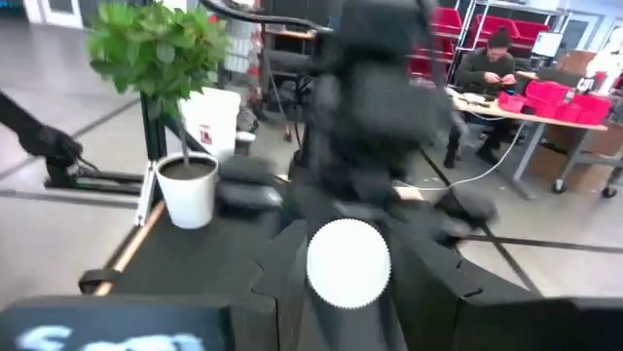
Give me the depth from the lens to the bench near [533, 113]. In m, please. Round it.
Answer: about 2.6 m
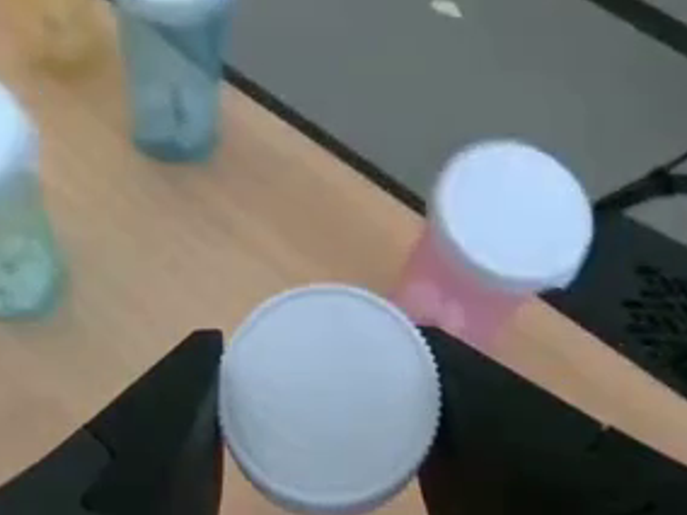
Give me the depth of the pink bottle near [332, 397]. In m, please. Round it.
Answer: about 0.1 m
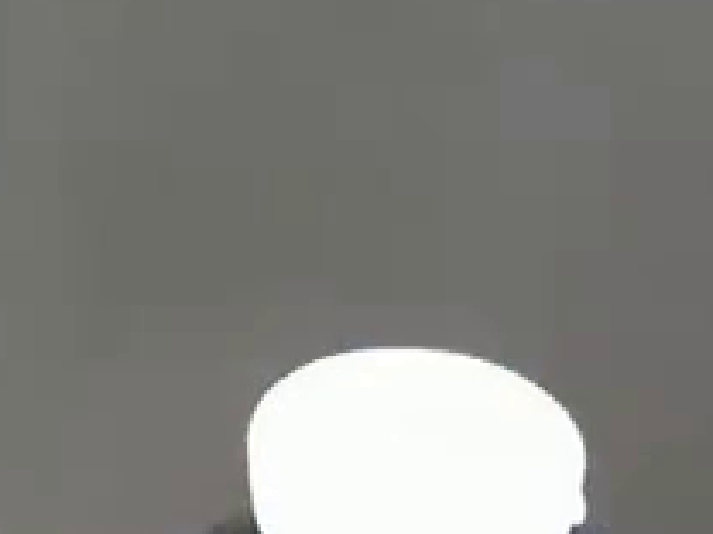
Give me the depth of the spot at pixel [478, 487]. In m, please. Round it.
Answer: about 0.1 m
